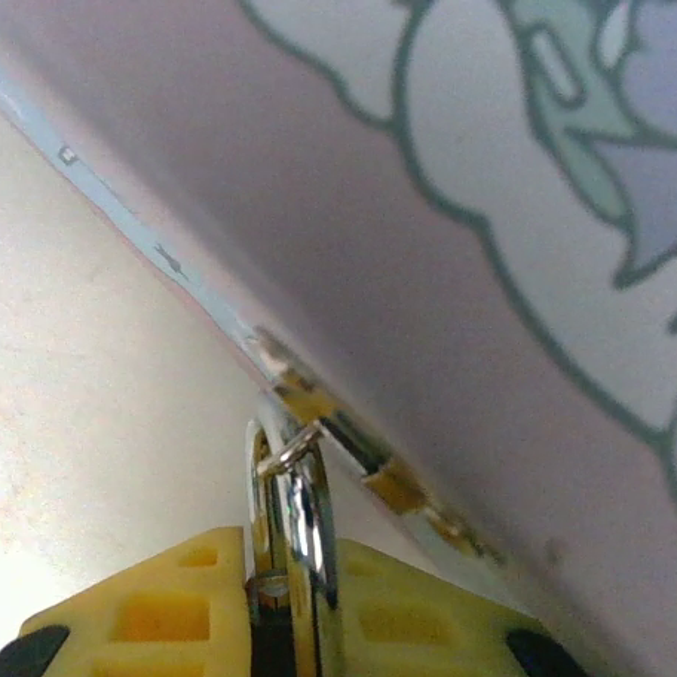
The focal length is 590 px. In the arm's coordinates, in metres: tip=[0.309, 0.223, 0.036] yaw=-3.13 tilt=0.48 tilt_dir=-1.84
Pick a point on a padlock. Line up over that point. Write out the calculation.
Padlock: pixel (293, 512)
Spot straight below the gripper: (289, 564)
Offset right in the image ≈ -0.003 m
Offset up in the image ≈ 0.015 m
Image right, in the arm's axes = (cos(yaw), sin(yaw)) = (cos(-3.13), sin(-3.13)) = (-1.000, -0.012)
Image up, in the arm's axes = (-sin(yaw), cos(yaw)) = (0.012, -1.000)
Move = offset right × image right + offset up × image up = -0.003 × (-1.000, -0.012) + 0.015 × (0.012, -1.000) = (0.003, -0.015) m
New position = tip + move = (0.309, 0.223) + (0.003, -0.015) = (0.312, 0.208) m
Distance to move = √(0.003² + (-0.015)²) = 0.015 m
Already lined up (within 0.02 m)? 0.015 < 0.02, so yes
